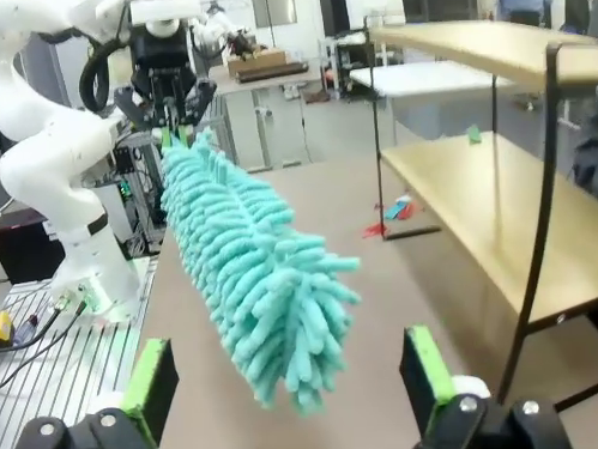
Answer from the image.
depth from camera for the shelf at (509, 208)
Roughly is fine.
Approximately 44 centimeters.

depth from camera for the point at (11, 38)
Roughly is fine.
Approximately 62 centimeters.

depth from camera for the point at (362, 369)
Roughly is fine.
Approximately 48 centimeters.

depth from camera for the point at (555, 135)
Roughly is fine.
Approximately 22 centimeters.

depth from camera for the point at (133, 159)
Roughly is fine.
Approximately 217 centimeters.

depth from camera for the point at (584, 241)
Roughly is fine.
Approximately 36 centimeters.

